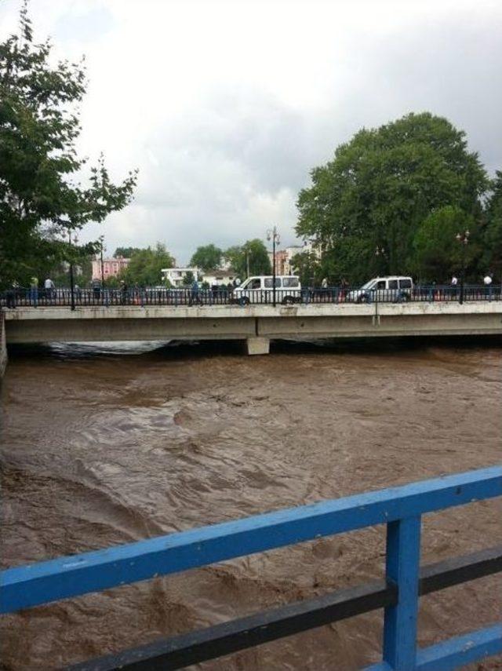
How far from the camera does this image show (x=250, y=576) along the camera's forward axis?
5.77m

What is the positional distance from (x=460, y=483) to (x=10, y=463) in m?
9.40

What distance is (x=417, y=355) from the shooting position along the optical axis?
25812 millimetres

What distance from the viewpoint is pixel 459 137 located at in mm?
52594

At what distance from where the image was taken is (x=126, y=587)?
18.3 ft

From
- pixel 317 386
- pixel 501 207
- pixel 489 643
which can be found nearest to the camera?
pixel 489 643

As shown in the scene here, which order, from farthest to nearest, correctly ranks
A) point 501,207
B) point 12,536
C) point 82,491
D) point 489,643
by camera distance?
point 501,207 > point 82,491 > point 12,536 > point 489,643

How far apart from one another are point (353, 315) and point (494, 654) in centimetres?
2332

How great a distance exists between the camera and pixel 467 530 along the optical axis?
22.1 ft

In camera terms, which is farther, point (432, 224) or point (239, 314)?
point (432, 224)

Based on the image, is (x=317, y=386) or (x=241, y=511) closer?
(x=241, y=511)

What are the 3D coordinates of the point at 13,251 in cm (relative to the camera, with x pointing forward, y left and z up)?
(830, 367, 130)

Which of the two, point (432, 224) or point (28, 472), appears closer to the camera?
point (28, 472)

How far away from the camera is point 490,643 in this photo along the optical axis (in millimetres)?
2299

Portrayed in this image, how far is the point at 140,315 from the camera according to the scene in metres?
23.1

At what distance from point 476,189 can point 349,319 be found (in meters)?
36.1

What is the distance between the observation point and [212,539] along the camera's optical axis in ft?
5.80

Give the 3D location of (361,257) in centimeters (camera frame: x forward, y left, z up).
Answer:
(5169, -1061, 747)

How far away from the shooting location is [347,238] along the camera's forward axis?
171ft

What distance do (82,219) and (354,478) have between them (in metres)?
6.18

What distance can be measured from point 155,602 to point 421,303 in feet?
72.9

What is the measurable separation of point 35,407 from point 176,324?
9978 millimetres

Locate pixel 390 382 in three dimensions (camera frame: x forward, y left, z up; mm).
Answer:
(19141, -4962, -1677)
